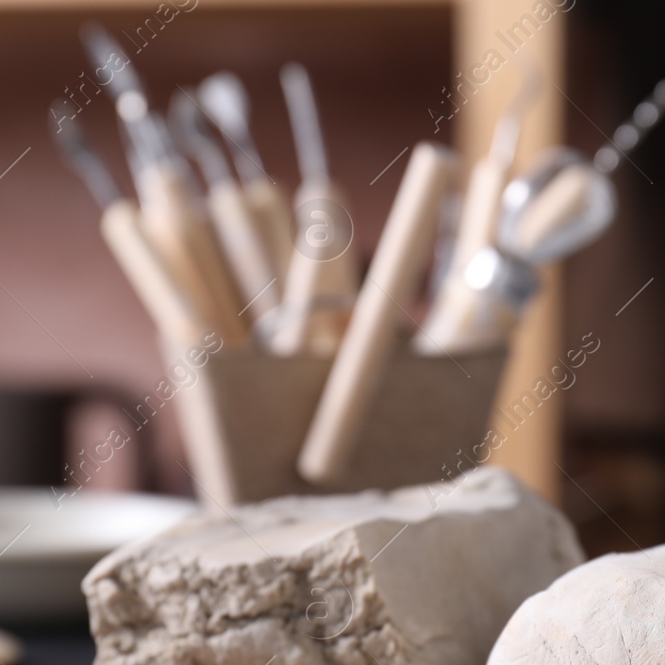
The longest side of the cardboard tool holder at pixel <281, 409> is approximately 10.7 cm.
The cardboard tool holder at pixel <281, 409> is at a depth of 68.7 cm.
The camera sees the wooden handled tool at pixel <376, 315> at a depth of 67.1 cm.
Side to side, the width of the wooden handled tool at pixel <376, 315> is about 1.5 cm.
